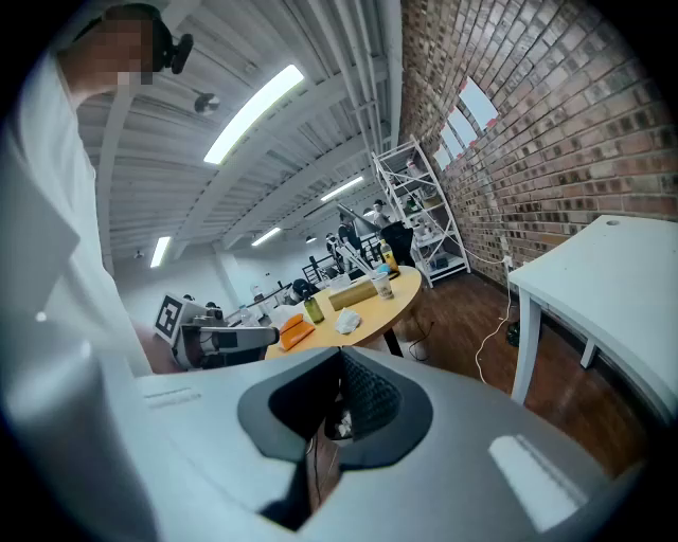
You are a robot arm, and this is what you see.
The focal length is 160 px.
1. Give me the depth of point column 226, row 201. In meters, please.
2.98 metres
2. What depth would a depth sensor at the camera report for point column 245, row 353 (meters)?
0.19 metres
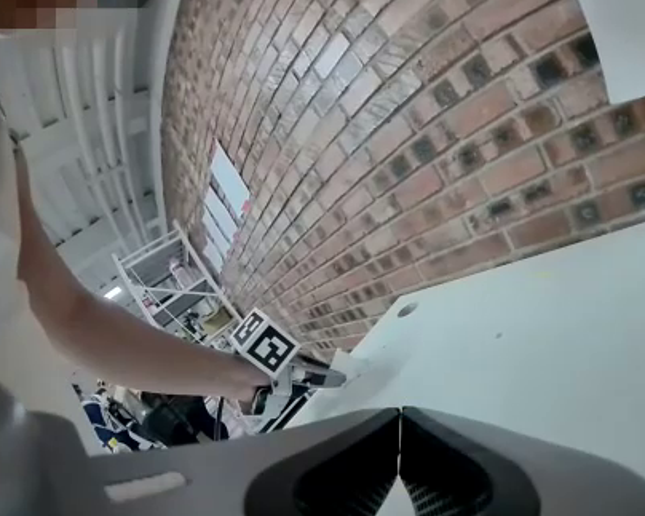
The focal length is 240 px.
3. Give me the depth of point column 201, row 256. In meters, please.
2.15 metres
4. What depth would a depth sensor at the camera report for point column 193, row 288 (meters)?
2.09 metres
